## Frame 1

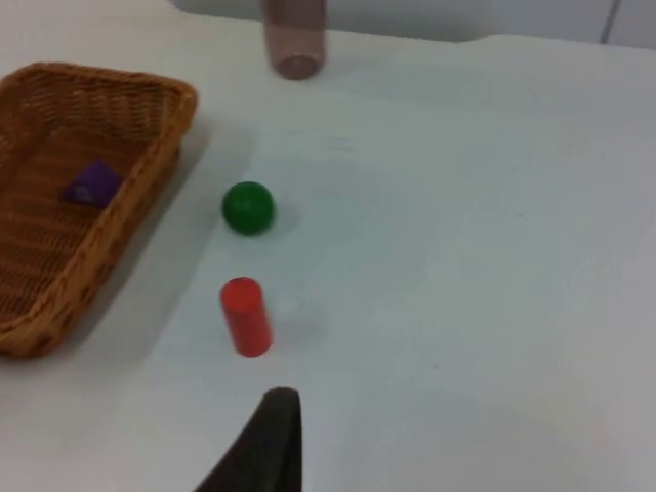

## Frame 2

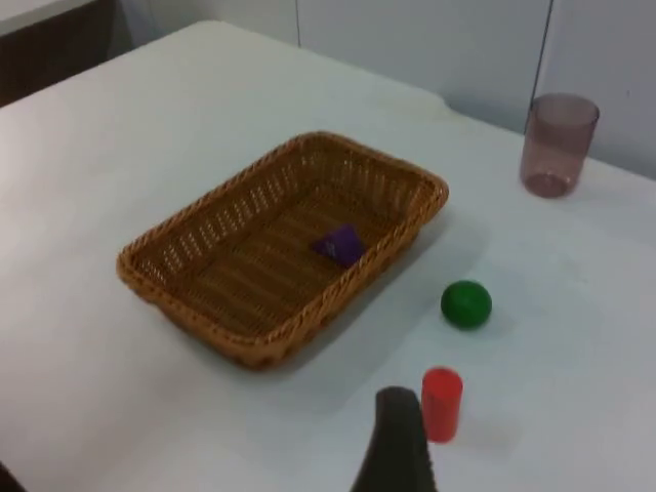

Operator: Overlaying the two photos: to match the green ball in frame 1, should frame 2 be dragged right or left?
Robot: left
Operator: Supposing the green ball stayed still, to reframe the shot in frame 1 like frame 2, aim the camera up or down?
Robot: up
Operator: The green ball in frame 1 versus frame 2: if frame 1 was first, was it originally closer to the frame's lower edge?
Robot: no
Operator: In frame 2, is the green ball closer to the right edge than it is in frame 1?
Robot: yes
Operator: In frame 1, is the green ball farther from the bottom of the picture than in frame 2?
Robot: yes
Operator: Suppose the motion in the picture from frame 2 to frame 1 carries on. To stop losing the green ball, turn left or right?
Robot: left
